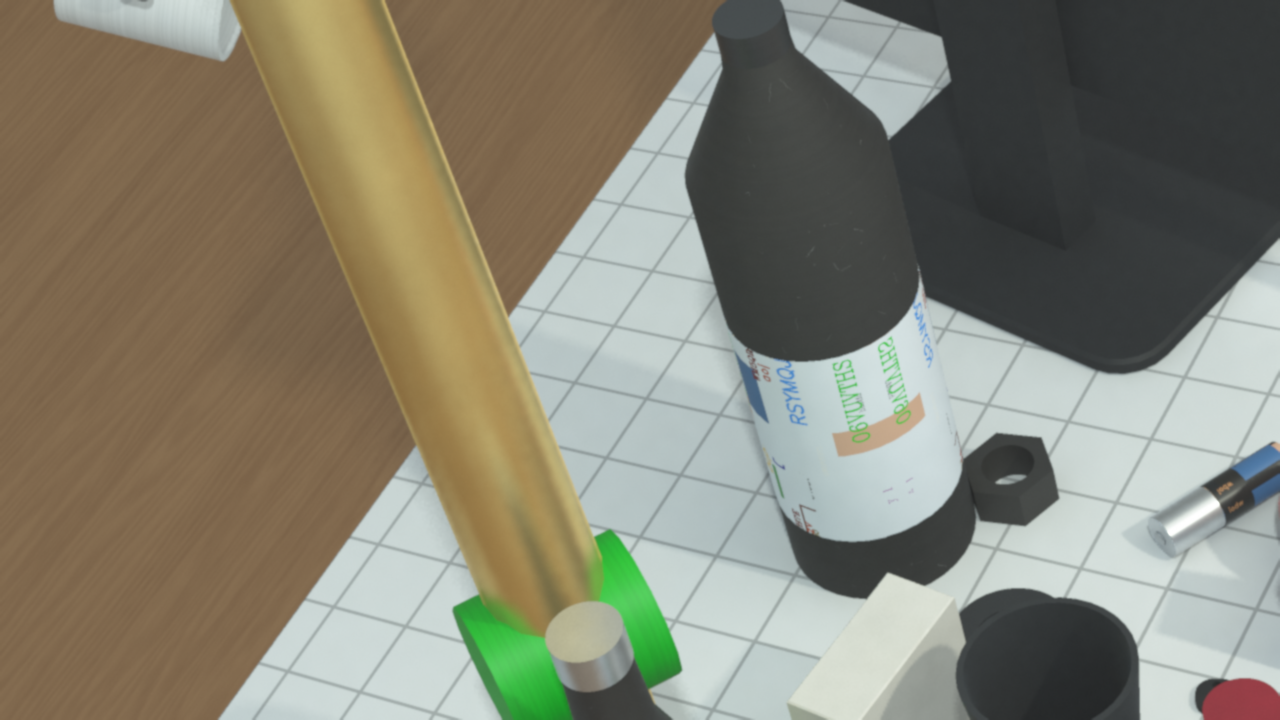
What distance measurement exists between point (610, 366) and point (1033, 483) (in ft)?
0.84

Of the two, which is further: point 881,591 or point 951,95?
point 951,95

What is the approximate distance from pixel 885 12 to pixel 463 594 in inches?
14.39

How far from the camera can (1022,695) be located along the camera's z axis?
1397 millimetres

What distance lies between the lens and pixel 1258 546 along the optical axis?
1.50m

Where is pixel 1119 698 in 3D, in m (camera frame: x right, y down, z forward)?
(0.192, 0.135, 1.326)

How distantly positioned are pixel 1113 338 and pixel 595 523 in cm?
26.6

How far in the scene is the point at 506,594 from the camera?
1300 mm

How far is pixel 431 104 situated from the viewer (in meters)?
3.26

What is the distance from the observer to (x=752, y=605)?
60.78 inches

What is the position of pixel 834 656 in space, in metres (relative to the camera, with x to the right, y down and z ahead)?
(0.083, 0.126, 1.409)

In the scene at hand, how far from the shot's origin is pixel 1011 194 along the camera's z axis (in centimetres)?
165.4

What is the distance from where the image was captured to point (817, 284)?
139.4 cm

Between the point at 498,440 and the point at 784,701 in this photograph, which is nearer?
the point at 498,440

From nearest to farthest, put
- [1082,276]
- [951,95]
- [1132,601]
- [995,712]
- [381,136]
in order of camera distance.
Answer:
[381,136], [995,712], [1132,601], [1082,276], [951,95]

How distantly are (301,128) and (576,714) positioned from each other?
248mm

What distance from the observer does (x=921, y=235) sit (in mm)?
1686

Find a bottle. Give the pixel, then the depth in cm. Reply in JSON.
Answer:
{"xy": [826, 313], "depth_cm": 140.6}
